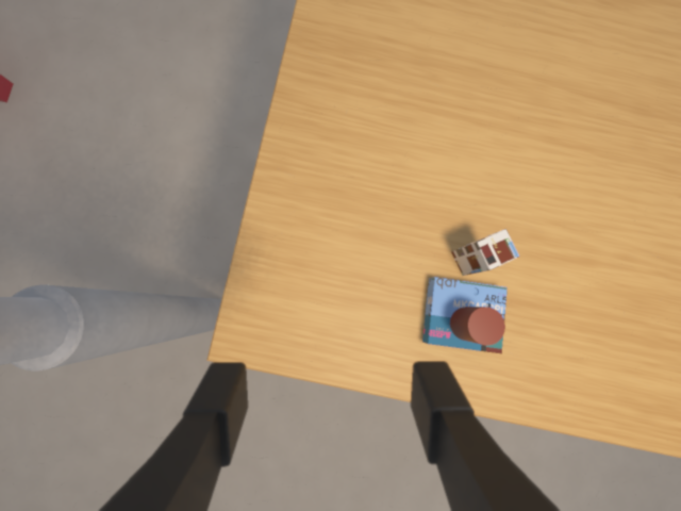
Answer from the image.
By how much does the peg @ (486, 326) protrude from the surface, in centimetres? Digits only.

5

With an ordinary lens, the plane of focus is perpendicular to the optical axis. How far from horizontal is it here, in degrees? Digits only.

8

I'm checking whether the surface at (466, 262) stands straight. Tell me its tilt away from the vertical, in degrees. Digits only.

0

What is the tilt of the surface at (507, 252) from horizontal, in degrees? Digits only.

0

